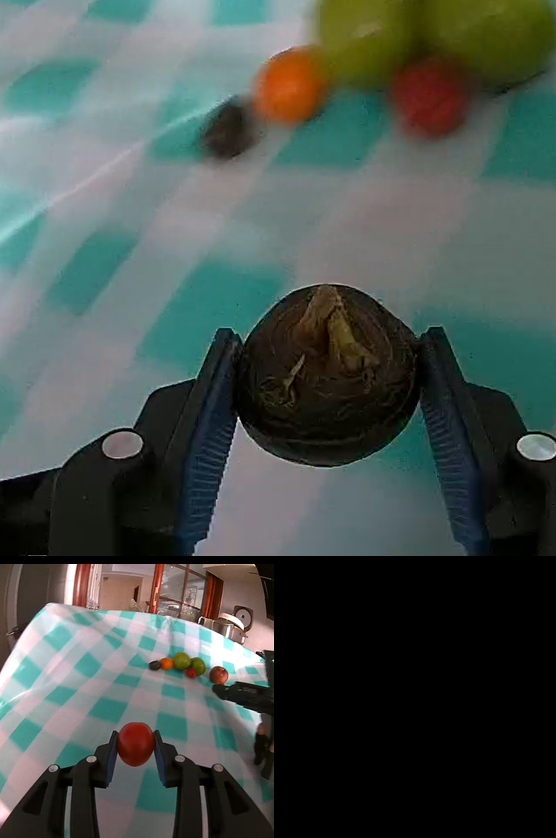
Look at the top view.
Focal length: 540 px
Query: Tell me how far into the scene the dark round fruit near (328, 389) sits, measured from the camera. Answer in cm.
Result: ~10.3 cm.
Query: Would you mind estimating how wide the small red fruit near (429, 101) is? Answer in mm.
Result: ~33 mm.
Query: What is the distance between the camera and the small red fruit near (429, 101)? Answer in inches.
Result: ~8.7 in.
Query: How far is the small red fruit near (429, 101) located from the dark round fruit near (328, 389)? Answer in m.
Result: ~0.150 m.
